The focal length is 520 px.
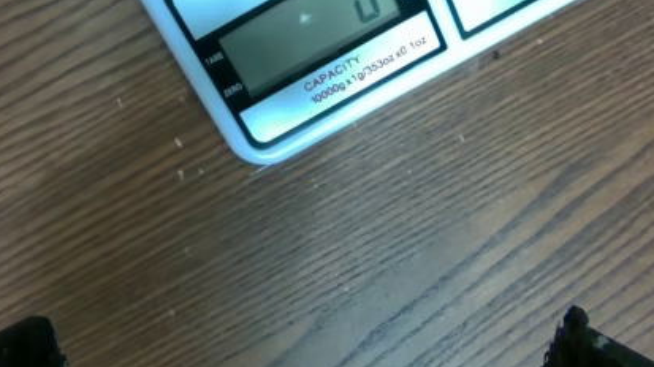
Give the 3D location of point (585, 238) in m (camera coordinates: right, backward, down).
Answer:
(0.099, -0.200, 0.021)

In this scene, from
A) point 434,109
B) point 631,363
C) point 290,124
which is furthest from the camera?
point 434,109

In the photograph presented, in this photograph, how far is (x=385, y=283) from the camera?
7.63 inches

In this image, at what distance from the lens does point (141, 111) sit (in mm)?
167

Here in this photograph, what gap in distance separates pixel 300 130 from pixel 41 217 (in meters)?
0.093

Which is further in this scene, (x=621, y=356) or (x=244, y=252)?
(x=244, y=252)

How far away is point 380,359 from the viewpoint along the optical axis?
0.661ft

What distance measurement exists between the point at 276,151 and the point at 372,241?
5.3 centimetres

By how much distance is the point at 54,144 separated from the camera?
0.166 m

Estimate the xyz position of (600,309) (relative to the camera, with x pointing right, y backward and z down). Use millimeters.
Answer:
(109, -209, 50)

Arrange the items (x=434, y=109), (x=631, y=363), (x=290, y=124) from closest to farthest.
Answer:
(x=631, y=363) → (x=290, y=124) → (x=434, y=109)

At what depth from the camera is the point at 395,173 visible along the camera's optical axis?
183mm

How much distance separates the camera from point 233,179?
0.177m

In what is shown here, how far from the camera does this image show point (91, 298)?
180 mm

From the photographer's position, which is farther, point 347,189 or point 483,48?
point 347,189

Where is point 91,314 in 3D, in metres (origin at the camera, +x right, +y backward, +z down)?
(-0.084, -0.182, 0.046)

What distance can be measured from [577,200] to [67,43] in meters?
0.187

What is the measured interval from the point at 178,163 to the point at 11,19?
0.222ft

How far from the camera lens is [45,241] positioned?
0.569ft

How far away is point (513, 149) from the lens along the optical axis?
0.613ft

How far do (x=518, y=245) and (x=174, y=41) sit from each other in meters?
0.142
